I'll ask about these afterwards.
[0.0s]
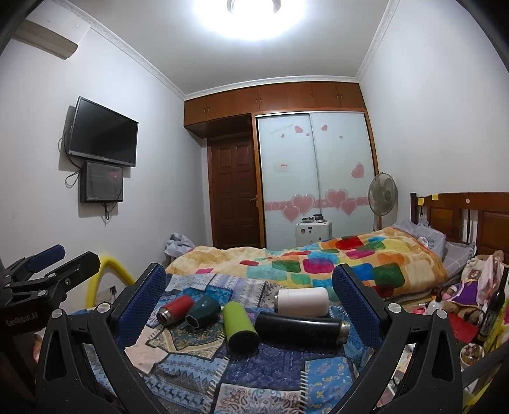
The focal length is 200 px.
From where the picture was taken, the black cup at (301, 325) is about 35 cm away.
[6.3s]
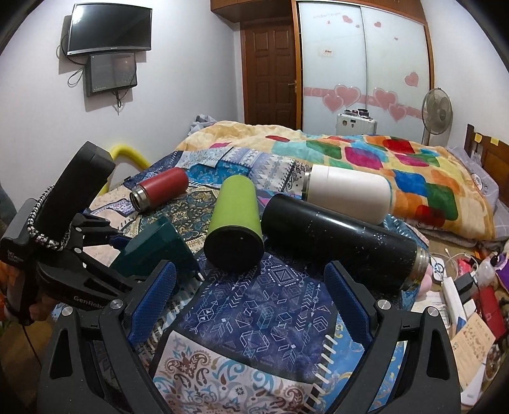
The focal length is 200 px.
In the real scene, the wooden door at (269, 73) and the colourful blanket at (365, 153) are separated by 228 cm, point to point.
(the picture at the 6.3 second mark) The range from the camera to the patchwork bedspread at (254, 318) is 17 cm.
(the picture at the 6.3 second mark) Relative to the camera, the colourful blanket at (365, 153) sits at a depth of 69 cm.
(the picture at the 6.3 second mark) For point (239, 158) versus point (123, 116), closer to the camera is point (239, 158).
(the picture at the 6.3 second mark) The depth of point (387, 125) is 153 cm.
